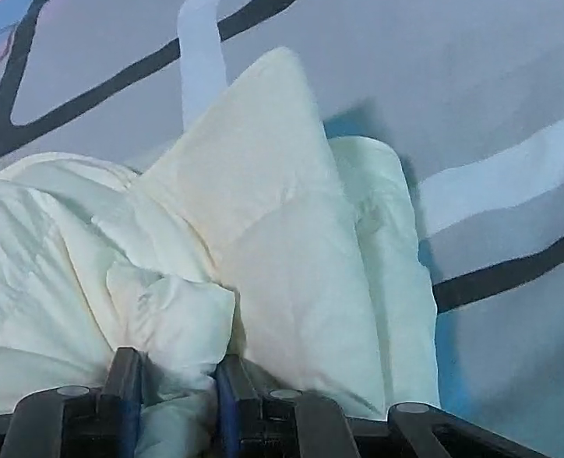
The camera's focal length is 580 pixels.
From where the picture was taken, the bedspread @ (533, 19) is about 0.23 metres away.
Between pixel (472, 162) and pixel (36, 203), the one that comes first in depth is pixel (36, 203).
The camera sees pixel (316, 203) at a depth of 0.14 metres.
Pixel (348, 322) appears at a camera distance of 0.12 metres.
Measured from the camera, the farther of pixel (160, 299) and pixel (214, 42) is pixel (214, 42).
